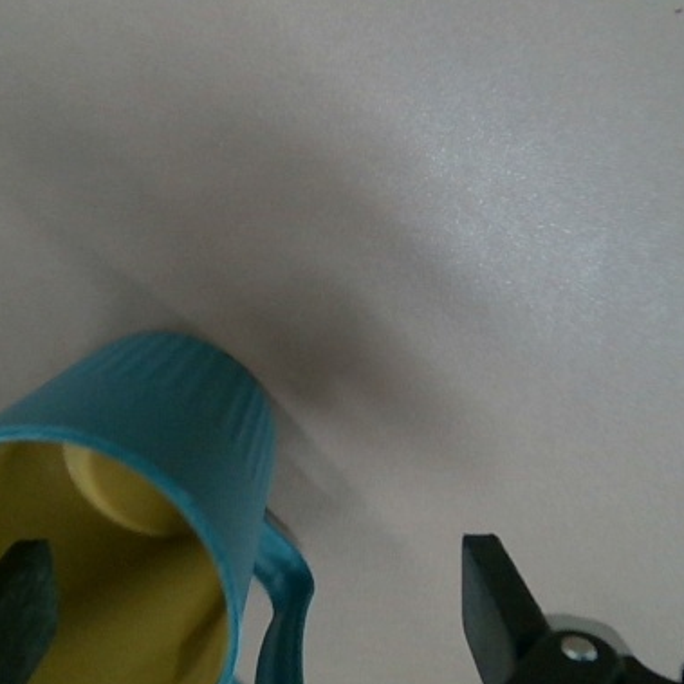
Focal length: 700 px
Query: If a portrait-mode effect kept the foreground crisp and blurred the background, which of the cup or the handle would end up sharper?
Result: The cup
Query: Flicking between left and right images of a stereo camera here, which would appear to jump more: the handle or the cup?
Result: The cup
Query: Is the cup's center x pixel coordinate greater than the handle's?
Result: No
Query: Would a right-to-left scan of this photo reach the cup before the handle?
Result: No
